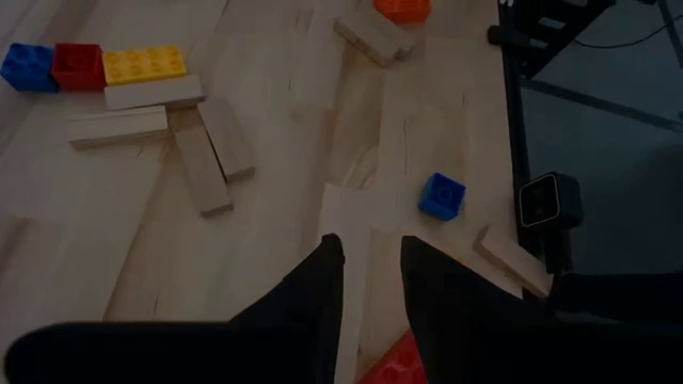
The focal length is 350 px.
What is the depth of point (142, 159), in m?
0.29
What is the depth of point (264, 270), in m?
0.28
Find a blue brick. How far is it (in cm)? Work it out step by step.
Location: (27, 64)
Endpoints: (28, 89), (31, 45)
Size in pixels = √((31 − 28)² + (89 − 45)²) = 44 px
Real size ≈ 3.7 cm
Distance from the camera = focal length × real size ÷ size in pixels = 350 × 3.7 ÷ 44 = 29.4 cm
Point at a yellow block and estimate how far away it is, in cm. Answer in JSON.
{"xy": [133, 65], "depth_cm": 29.6}
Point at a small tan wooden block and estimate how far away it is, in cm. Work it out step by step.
Location: (231, 147)
Endpoints: (212, 144), (242, 132)
Size in pixels = √((242 − 212)² + (144 − 132)²) = 32 px
Real size ≈ 2.7 cm
Distance from the camera = focal length × real size ÷ size in pixels = 350 × 2.7 ÷ 32 = 29.5 cm
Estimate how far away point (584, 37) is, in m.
1.93
